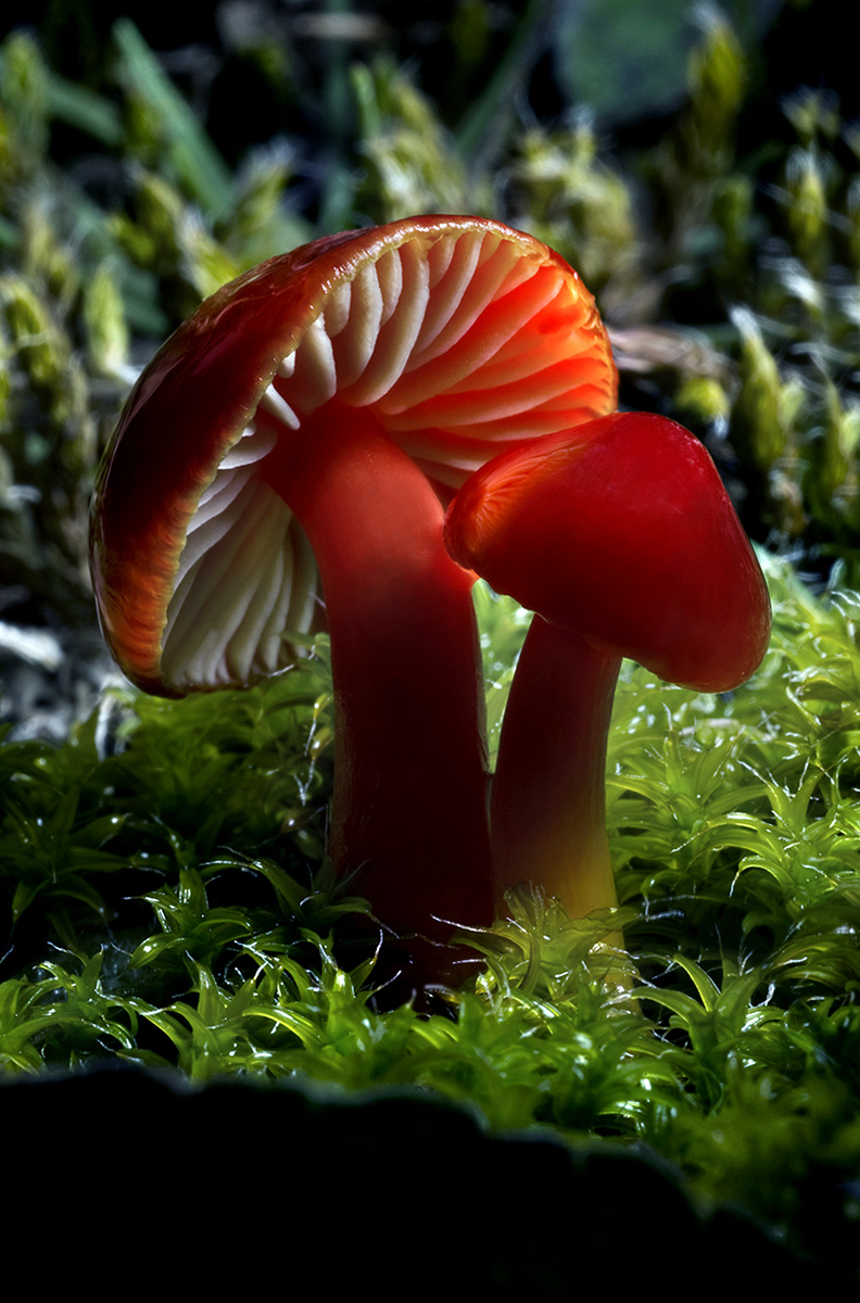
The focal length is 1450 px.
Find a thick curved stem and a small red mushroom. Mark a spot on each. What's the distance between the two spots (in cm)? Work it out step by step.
Thick curved stem: at (396, 675), depth ~ 8.4 cm
Small red mushroom: at (352, 503), depth ~ 8.5 cm
Gap in the image plane ~ 1.0 cm
Depth gap = 8.5 - 8.4 = 0.1 cm
Distance = sqrt(gap in the image plane**2 + depth gap**2) = sqrt(1.0**2 + 0.1**2) = 1.0 cm
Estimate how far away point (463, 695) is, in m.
0.085
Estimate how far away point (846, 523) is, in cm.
12.2
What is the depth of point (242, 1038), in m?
0.076
